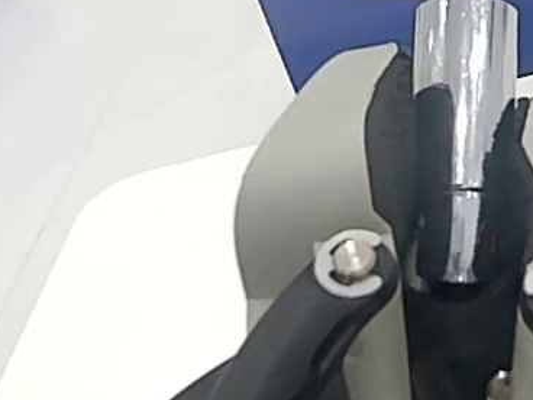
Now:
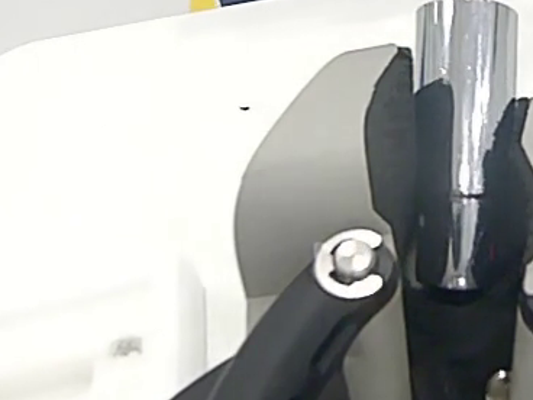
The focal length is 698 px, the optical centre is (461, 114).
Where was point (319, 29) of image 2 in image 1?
hidden
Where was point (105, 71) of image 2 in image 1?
[199, 198]
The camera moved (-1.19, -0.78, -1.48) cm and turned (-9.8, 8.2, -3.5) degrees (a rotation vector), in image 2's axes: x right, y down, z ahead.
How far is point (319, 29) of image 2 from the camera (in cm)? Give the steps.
In image 1: hidden, so can't triangulate
Depth ~ 60.2 cm
